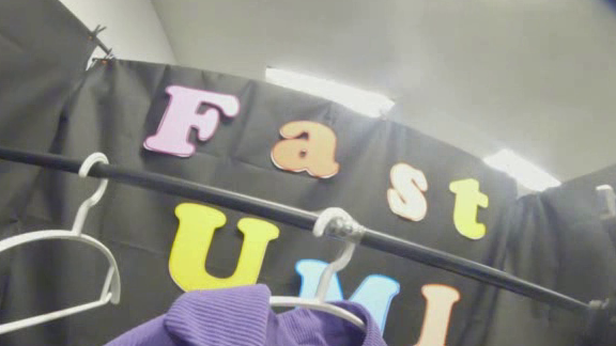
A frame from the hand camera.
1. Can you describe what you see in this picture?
A dark rail with white hangers, one holding a purple ribbed garment, runs in front of a black backdrop decorated with colourful letters.
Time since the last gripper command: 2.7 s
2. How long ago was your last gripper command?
My last gripper command was 2.7 seconds ago.
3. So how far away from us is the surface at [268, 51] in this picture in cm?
318.0 cm
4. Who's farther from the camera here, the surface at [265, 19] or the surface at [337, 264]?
The surface at [265, 19]
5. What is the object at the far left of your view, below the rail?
An empty white hanger
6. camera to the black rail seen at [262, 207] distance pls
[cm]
33.1 cm
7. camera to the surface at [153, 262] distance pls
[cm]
92.5 cm
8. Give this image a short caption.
Clothes rail and colourful letters
